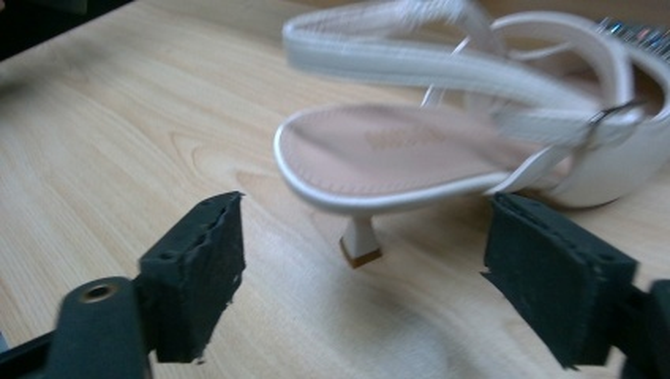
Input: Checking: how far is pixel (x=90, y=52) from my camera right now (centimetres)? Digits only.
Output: 34.6
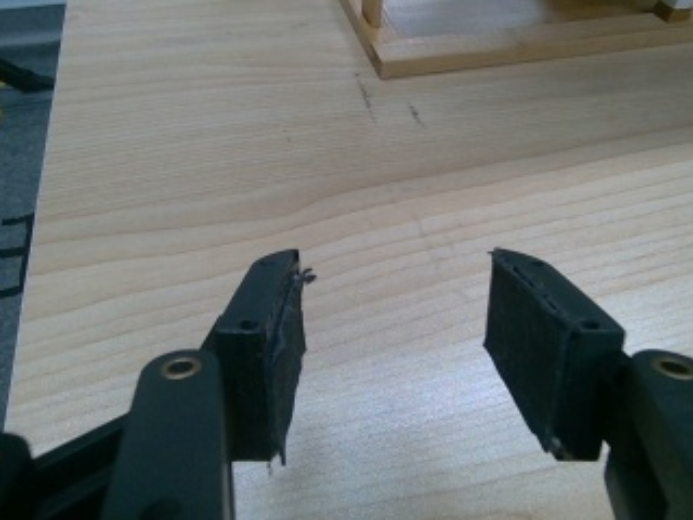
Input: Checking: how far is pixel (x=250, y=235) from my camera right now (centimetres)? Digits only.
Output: 18.5
